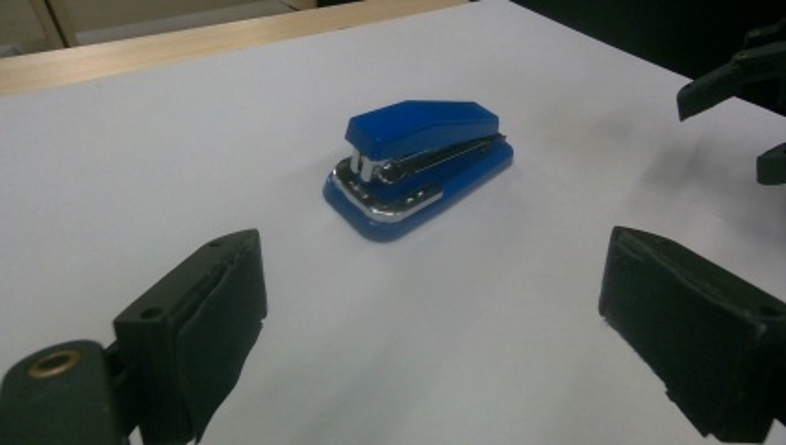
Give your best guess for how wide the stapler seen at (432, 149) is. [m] 0.066
